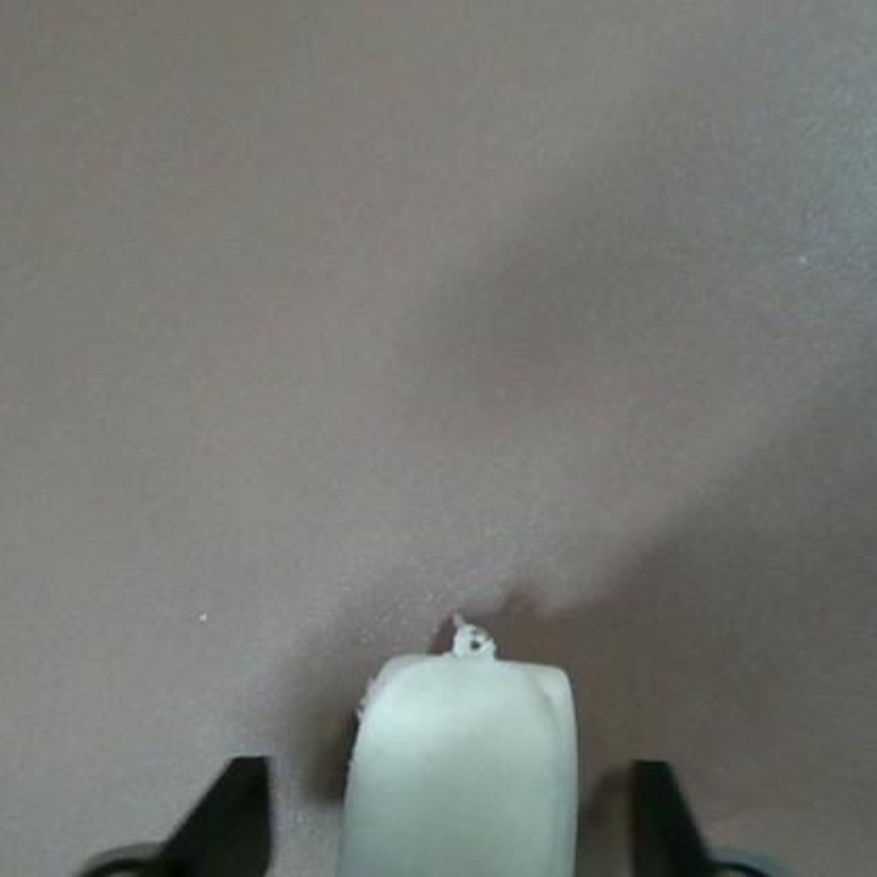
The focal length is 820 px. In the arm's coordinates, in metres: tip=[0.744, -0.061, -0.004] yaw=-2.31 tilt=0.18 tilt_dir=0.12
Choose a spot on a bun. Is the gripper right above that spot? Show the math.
Bun: pixel (458, 831)
Where the gripper would land: (448, 824)
Offset right in the image: about 0.010 m
Offset up in the image: about 0.013 m
Image right, in the arm's axes = (cos(yaw), sin(yaw)) = (cos(-2.31), sin(-2.31)) = (-0.674, -0.739)
Image up, in the arm's axes = (-sin(yaw), cos(yaw)) = (0.739, -0.674)
Move = offset right * image right + offset up * image up = 0.010 * (-0.674, -0.739) + 0.013 * (0.739, -0.674) = (0.003, -0.016) m
Target = tip + move = (0.744, -0.061) + (0.003, -0.016) = (0.747, -0.077) m
Distance to move = sqrt(0.003^2 + (-0.016)^2) = 0.016 m
Lined up (within 0.02 m)? 0.016 < 0.02, so yes
